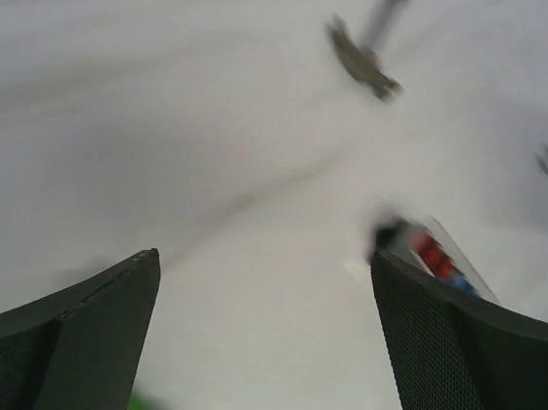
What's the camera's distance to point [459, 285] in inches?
Approx. 11.6 inches.
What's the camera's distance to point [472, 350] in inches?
Approx. 3.2 inches.
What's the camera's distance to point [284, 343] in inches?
Approx. 10.3 inches.
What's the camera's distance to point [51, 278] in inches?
Approx. 8.1 inches.
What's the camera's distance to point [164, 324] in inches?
Approx. 9.0 inches.
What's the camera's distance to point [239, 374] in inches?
Approx. 9.5 inches.
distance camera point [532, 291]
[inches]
Approx. 15.2 inches.
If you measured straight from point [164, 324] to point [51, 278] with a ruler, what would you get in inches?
Approx. 2.7 inches.
